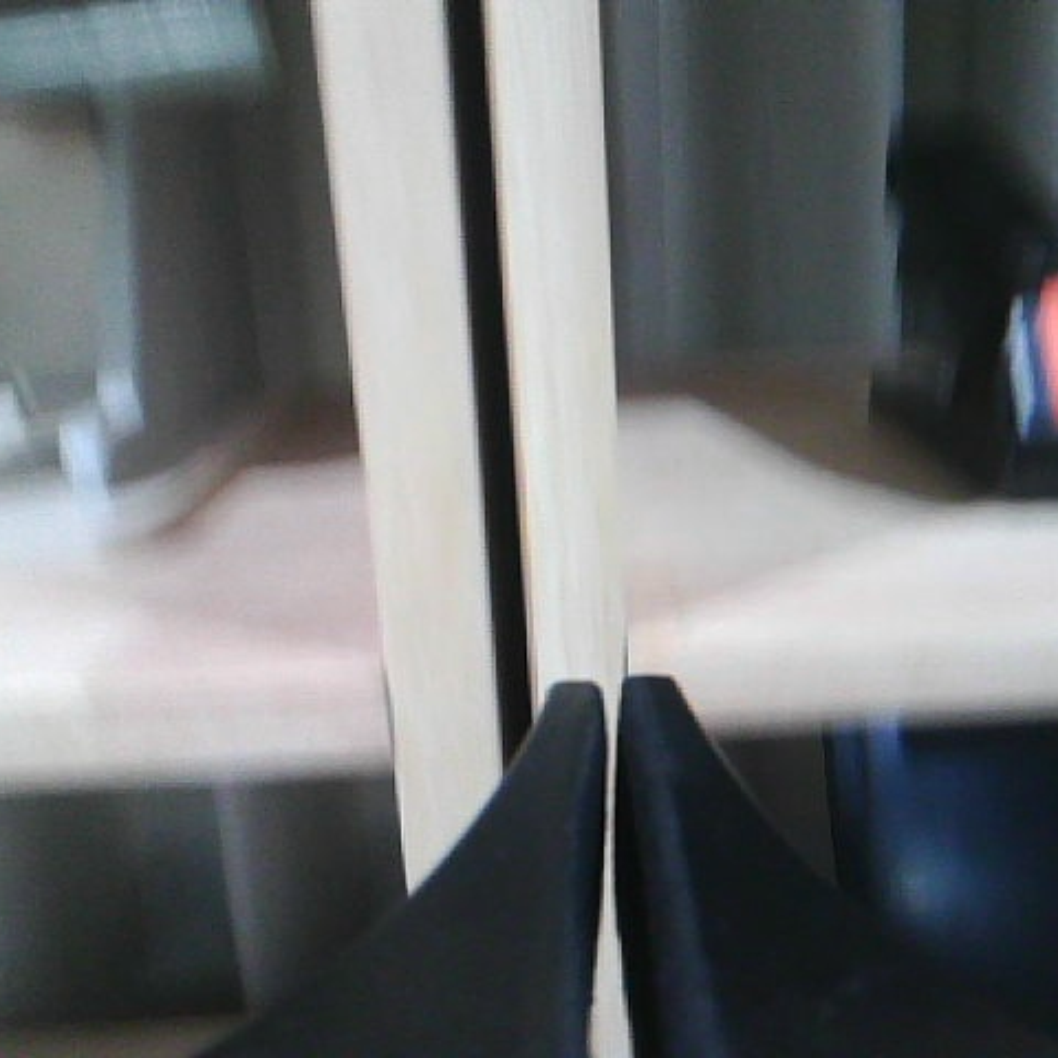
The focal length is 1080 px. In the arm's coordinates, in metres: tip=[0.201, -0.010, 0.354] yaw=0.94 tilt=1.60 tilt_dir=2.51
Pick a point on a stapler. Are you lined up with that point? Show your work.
Stapler: pixel (1023, 375)
Going straight down, the gripper lands at: (611, 747)
Gap right in the picture ≈ 0.105 m
Gap up in the picture ≈ 0.157 m
Picture right, in the arm's axes = (cos(yaw), sin(yaw)) = (cos(0.94), sin(0.94)) = (0.590, 0.808)
Picture up, in the arm's axes = (-sin(yaw), cos(yaw)) = (-0.808, 0.590)
Move = gap right × picture right + gap up × picture up = 0.105 × (0.590, 0.808) + 0.157 × (-0.808, 0.590) = (-0.065, 0.177) m
Target = tip + move = (0.201, -0.010) + (-0.065, 0.177) = (0.136, 0.167) m
Length of the move = √((-0.065)² + 0.177²) = 0.189 m
Lined up (within 0.02 m)? 0.189 ≥ 0.02, so no
